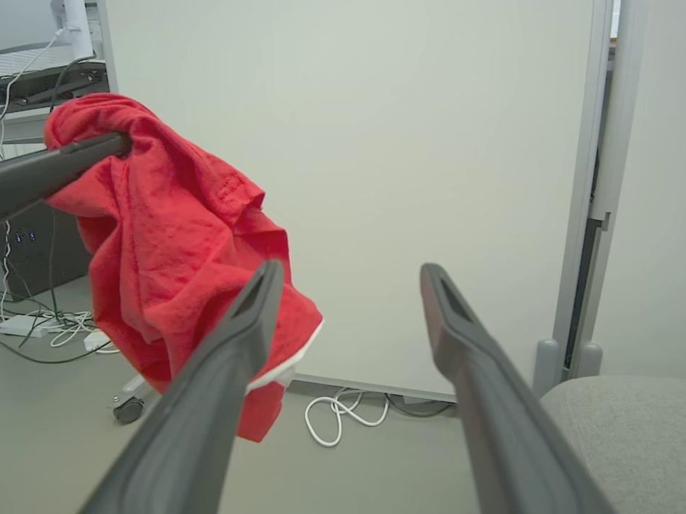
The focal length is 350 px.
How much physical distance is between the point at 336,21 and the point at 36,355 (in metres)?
1.386

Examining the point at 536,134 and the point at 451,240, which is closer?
the point at 536,134

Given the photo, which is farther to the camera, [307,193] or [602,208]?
[307,193]

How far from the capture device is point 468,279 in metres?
0.699

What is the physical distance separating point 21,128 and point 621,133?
152.8 centimetres

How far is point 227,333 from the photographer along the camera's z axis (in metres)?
0.083

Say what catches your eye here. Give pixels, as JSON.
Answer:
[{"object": "looped white cable", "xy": [339, 407]}]

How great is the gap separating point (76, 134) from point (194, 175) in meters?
0.058

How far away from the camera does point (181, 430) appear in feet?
0.201

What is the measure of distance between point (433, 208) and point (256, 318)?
2.069 ft

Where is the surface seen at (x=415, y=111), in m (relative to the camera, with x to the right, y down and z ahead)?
(0.132, -0.268, 0.633)

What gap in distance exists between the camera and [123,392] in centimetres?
86.7

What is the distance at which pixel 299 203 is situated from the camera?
0.754m

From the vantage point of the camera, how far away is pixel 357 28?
62.0cm

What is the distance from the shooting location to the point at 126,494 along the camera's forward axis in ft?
0.167

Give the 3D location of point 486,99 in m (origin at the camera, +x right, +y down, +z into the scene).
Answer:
(0.249, -0.275, 0.594)

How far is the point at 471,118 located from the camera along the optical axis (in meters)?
0.610

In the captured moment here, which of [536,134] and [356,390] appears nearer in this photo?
[536,134]
